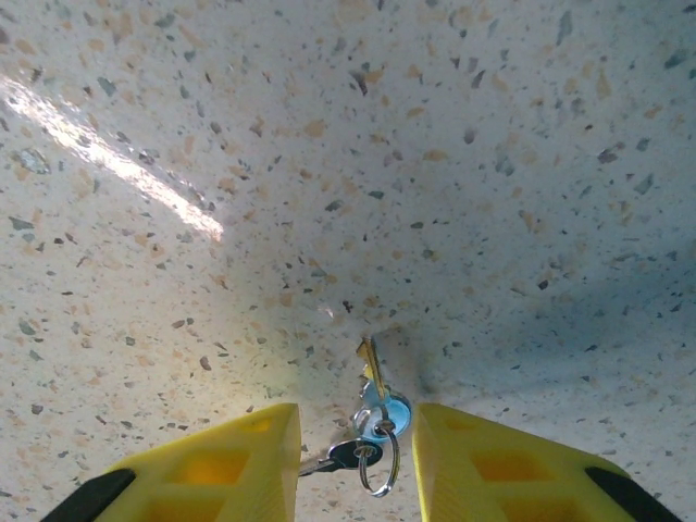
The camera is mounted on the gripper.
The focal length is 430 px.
1. Range to point 121,320? Roughly is fine. Don't use digits.
Nine centimetres.
2. What's the distance from my viewpoint to point 348,275? Roughly is fine. Don't use digits.
Nine centimetres.
3. How far is point 598,153 from where the picture was taken? Roughly is fine. Don't use digits.
Eight centimetres.
4. Determine the distance from point 121,320 to point 90,143. Roughly is fine. Don't use digits.
Four centimetres.
5. Estimate the true distance between point 348,275 and point 84,189. Roughly is fine. Don't use digits.
Five centimetres.
6. Let me know the depth of point 84,189. Roughly is fine. Don't use digits.
Eight centimetres.
7. camera to point 411,228 distance pls
Roughly is fine. Don't use digits.
Eight centimetres.
